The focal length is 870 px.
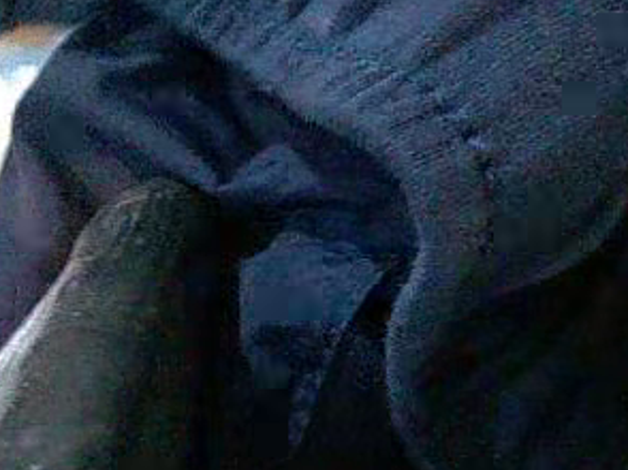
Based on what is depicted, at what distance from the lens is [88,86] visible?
101mm

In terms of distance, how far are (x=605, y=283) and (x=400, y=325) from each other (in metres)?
0.025

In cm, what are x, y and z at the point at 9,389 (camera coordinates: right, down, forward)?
(-2.2, 1.1, 6.3)

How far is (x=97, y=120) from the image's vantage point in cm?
10.0

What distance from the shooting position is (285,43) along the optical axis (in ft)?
0.271

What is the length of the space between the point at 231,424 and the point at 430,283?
0.029 m

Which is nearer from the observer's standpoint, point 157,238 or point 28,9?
point 157,238

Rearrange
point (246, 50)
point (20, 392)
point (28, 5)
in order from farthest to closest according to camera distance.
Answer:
point (28, 5), point (246, 50), point (20, 392)

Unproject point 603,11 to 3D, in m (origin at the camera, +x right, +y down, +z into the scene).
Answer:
(0.026, -0.020, 0.077)

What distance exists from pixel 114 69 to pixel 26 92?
1.1 centimetres

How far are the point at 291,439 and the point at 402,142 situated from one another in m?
0.035

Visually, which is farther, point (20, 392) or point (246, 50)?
point (246, 50)

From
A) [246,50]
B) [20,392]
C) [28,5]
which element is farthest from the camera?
[28,5]

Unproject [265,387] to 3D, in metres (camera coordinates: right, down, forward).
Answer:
(-0.005, 0.016, 0.090)

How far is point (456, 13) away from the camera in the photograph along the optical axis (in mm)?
76

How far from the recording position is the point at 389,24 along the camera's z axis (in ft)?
0.257

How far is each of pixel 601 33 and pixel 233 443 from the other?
5.4 centimetres

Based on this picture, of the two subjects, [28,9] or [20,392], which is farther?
[28,9]

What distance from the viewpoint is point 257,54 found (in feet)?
0.273

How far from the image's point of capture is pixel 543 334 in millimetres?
90

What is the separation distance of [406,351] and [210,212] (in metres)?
0.026

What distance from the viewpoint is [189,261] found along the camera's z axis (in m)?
0.081

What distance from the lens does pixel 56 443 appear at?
5.8 centimetres
